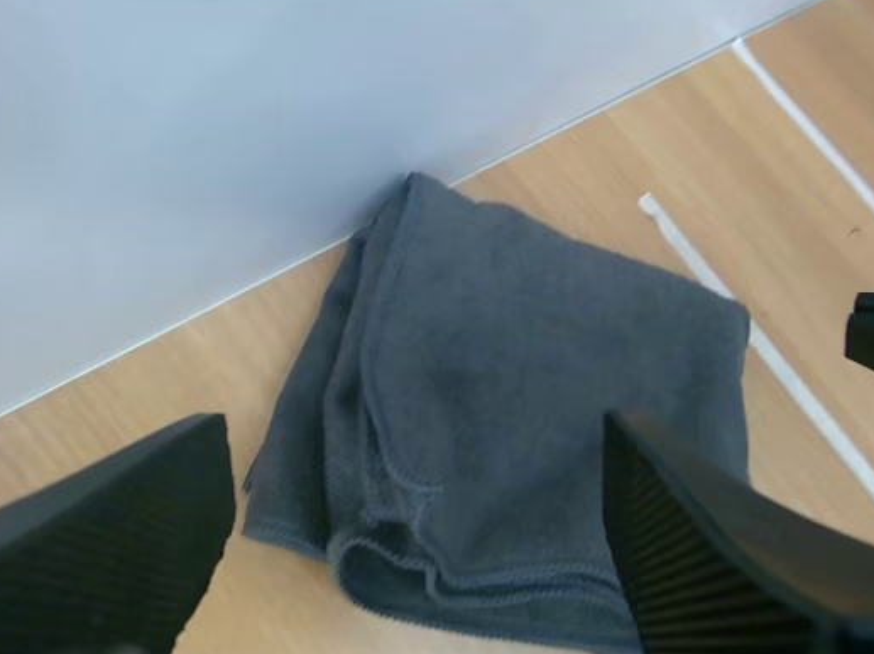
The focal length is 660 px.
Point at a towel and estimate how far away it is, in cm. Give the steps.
Pixel: (501, 414)
Edge pixels: (436, 627), (593, 247)
Span in the image = √((593 − 436)² + (627 − 247)²) = 411 px
Physical span ≈ 18.2 cm
Distance from the camera = focal length × physical span / span in the image = 660 × 18.2 / 411 = 29.2 cm
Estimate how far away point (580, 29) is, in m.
0.270
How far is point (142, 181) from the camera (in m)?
0.169
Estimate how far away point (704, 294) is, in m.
0.336
